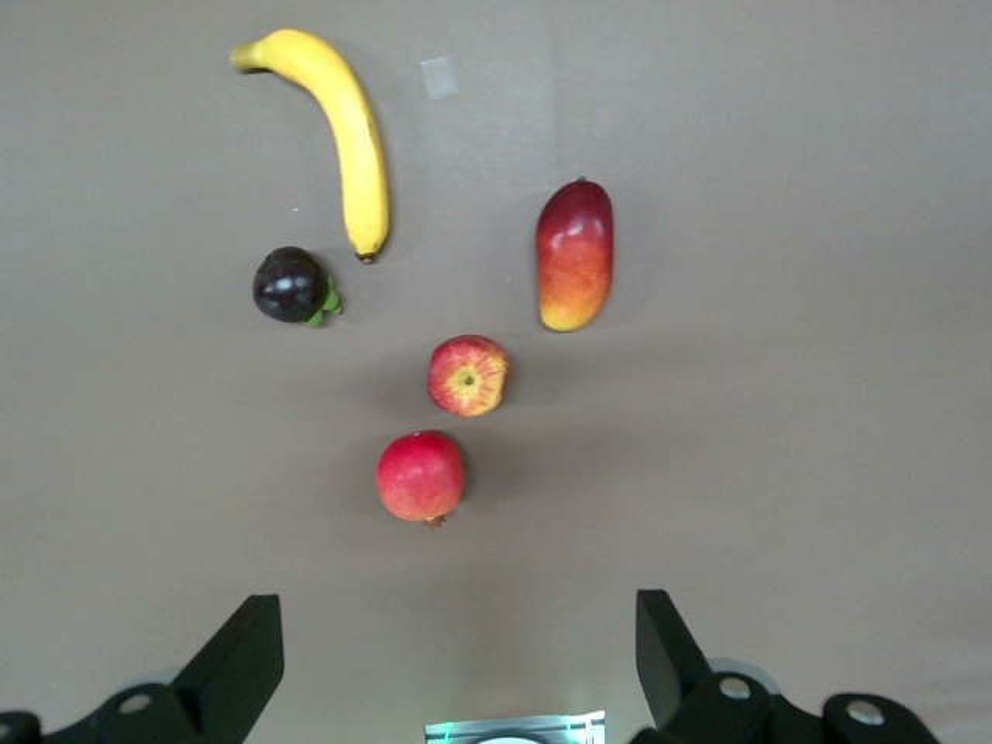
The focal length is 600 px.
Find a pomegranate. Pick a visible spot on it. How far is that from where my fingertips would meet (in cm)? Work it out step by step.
Where the fingertips would meet: at (463, 605), depth ≈ 16.4 cm
Pomegranate: at (422, 478), depth ≈ 51.3 cm
Ahead = object depth - fingertip depth = 51.3 - 16.4 = 34.9 cm
Right of the fingertips ≈ -5.7 cm
Down from the fingertips ≈ 2.3 cm
Straight-line distance = √(ahead² + right² + down²) = √(34.9² + (-5.7)² + 2.3²) = 35.4 cm
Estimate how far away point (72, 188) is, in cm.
50.8
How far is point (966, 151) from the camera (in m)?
0.500
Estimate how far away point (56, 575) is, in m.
0.606
